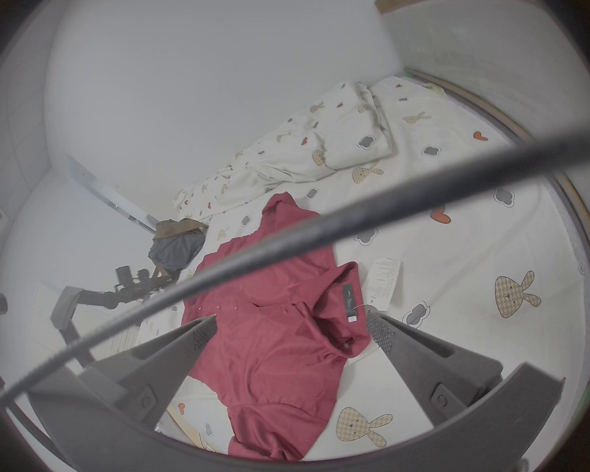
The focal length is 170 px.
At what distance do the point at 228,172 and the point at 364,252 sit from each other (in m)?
0.962

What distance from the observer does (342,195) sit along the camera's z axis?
15.96 inches

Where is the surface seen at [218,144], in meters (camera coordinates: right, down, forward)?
(-0.543, -0.655, 1.046)

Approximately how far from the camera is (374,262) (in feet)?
0.907

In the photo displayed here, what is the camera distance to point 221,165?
3.914 feet

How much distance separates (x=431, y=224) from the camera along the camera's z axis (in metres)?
0.244

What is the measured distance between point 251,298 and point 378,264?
0.300 meters

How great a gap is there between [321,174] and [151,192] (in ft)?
6.518

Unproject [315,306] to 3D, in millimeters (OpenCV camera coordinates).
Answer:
(32, 112, 256)

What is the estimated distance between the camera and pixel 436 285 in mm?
199

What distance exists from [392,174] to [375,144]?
8.5 centimetres

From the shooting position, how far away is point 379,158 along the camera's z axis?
14.91 inches

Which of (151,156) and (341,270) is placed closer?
(341,270)

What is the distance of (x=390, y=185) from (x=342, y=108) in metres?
0.432

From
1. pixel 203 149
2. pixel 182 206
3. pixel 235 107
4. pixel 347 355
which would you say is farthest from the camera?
pixel 182 206

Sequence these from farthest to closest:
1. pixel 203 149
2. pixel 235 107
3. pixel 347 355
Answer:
pixel 203 149 → pixel 235 107 → pixel 347 355

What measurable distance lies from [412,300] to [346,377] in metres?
0.153

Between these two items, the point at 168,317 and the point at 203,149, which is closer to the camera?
the point at 168,317

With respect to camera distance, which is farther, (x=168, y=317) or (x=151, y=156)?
(x=151, y=156)

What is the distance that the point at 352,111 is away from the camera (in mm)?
457

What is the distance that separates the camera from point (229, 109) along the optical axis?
2.755 ft

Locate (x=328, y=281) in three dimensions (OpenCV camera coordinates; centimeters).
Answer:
(5.4, 7.4, 26.6)

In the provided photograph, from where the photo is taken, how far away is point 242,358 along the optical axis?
31.1 centimetres
